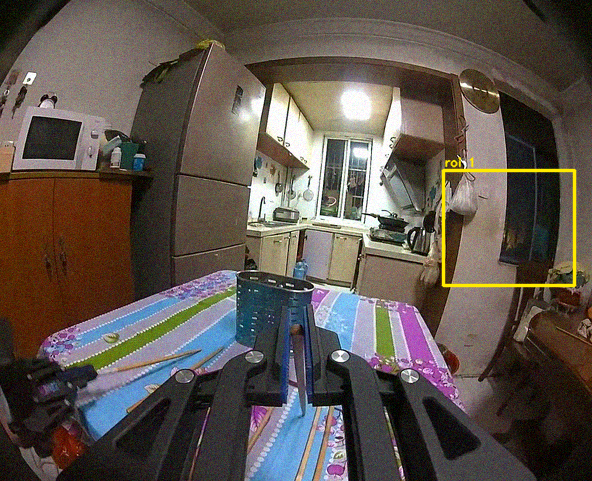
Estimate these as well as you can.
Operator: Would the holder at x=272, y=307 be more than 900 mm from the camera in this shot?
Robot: No
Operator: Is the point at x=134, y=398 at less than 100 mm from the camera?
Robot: No
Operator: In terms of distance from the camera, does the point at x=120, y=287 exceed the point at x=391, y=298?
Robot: No
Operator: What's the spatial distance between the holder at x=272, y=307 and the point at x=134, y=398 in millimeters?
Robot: 288
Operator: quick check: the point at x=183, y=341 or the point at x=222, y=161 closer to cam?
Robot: point at x=183, y=341
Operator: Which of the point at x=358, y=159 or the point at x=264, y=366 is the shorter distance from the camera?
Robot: point at x=264, y=366
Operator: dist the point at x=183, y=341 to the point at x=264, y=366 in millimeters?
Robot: 406
